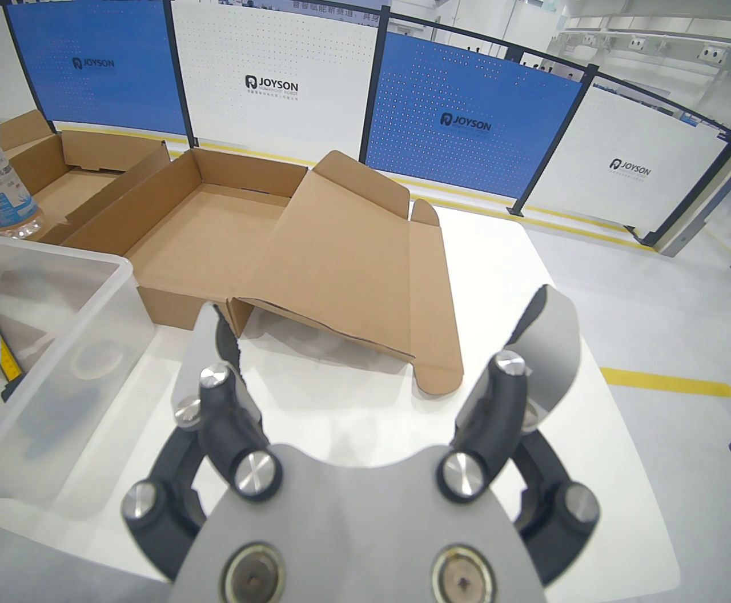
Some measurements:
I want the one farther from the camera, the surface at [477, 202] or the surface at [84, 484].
The surface at [477, 202]
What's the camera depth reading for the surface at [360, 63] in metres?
1.88 m
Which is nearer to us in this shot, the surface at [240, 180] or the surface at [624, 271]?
The surface at [240, 180]
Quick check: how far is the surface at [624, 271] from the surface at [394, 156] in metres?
2.08 m
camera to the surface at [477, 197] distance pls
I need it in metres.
2.53 m
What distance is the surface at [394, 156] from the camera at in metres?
2.33 m
